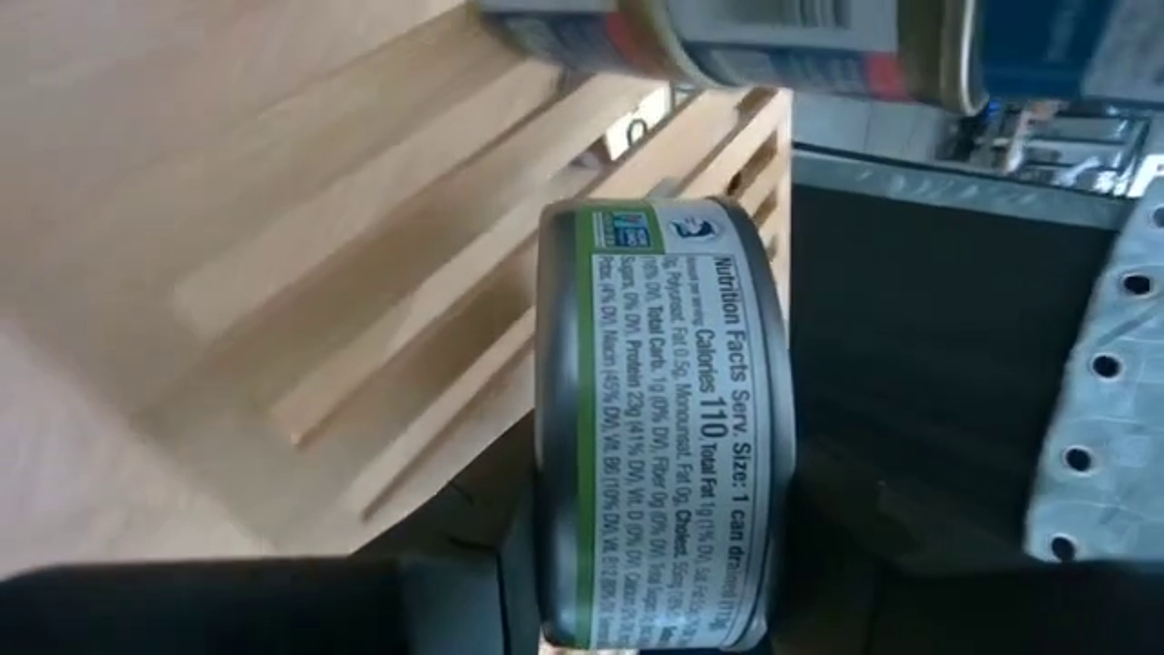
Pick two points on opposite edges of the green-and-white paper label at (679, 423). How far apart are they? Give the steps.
True size ~ 2.5 cm
Opposite edges: (579, 423), (770, 423)
Size in the image = 770 - 579 = 191 px
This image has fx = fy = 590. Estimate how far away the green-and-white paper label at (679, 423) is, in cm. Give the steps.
Depth = focal length * true size / size in the image = 590 * 2.5 / 191 = 7.7 cm
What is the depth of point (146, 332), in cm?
8.9
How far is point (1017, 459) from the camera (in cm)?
109.2
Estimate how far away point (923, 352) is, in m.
1.227
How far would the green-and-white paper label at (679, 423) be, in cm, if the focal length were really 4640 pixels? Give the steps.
Depth = focal length * true size / size in the image = 4640 * 2.5 / 191 = 60.7 cm
